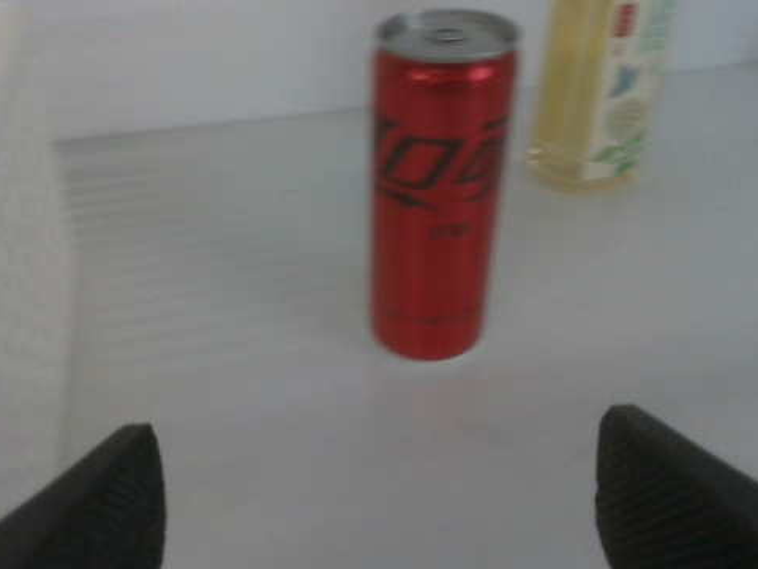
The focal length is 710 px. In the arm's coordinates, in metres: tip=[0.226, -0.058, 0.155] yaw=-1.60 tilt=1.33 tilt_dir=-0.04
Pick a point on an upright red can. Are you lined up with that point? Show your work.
Upright red can: at (441, 182)
Where the gripper would land, going straight down: below the image
Gap right in the image: about 0.028 m
Gap up in the image: about 0.165 m
Image right, in the arm's axes = (cos(yaw), sin(yaw)) = (cos(-1.60), sin(-1.60)) = (-0.029, -1.000)
Image up, in the arm's axes = (-sin(yaw), cos(yaw)) = (1.000, -0.029)
Move = gap right * image right + gap up * image up = 0.028 * (-0.029, -1.000) + 0.165 * (1.000, -0.029) = (0.164, -0.033) m
Goal = tip + move = (0.226, -0.058) + (0.164, -0.033) = (0.390, -0.091) m
Length of the move = sqrt(0.164^2 + (-0.033)^2) = 0.167 m
Lined up (within 0.02 m)? 0.167 >= 0.02, so no
